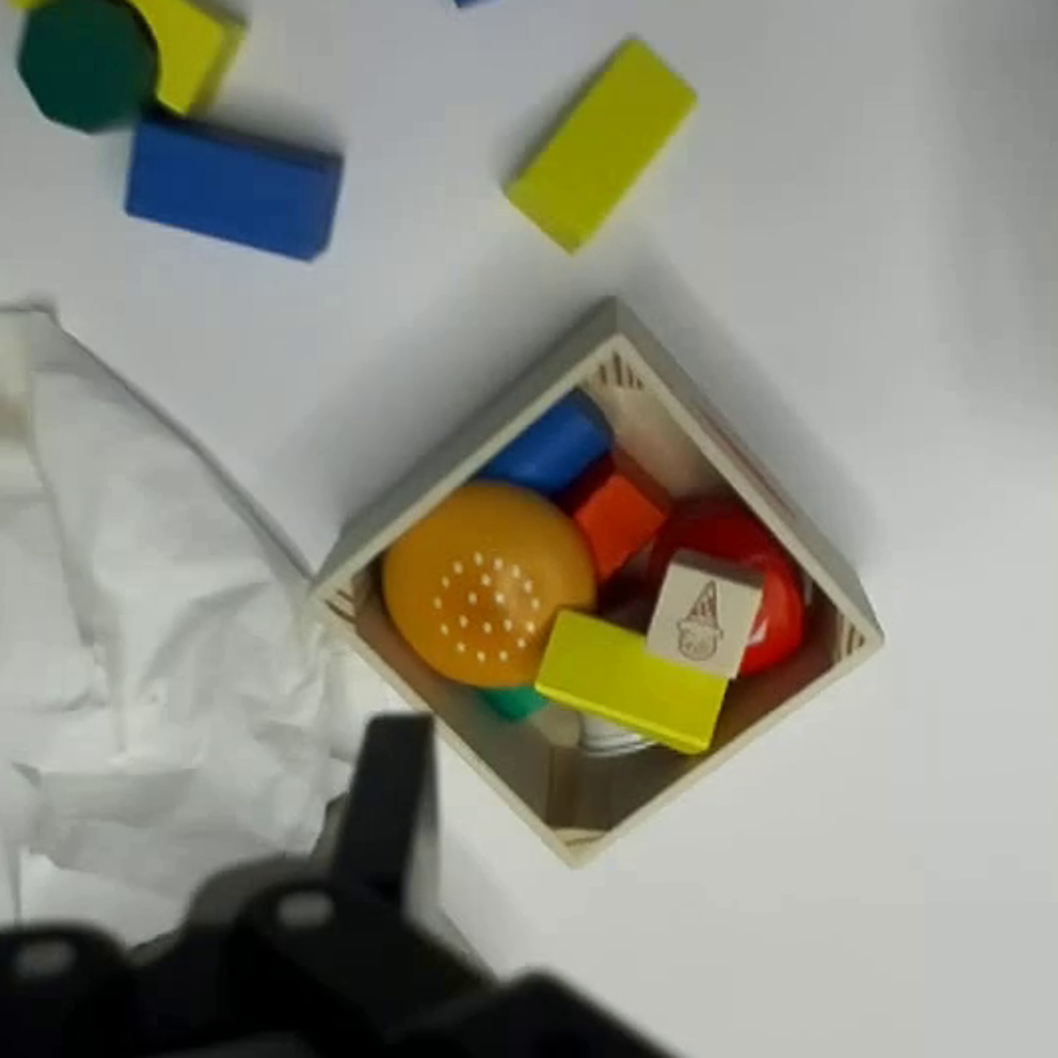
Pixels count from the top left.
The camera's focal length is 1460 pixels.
Question: The blue block @ [234, 186], length end to end? A rough figure will do.
Answer: 63 mm

Question: From this photo, how wide is the blue block @ [234, 186]? A rough figure will do.
Answer: 31 mm

Question: The blue block @ [234, 186] — depth? A rough figure will do.
Answer: 449 mm

